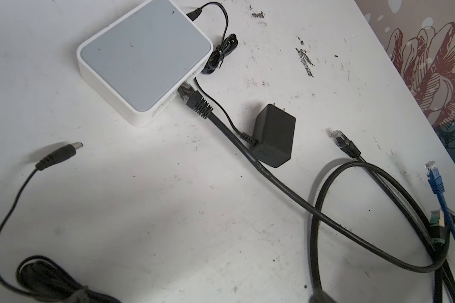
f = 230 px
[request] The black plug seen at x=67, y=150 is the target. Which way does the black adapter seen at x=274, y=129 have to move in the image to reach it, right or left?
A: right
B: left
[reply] B: left
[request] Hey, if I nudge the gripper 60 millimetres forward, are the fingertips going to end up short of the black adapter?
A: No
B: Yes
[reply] B: Yes
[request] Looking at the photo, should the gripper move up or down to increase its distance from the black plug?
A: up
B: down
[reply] B: down
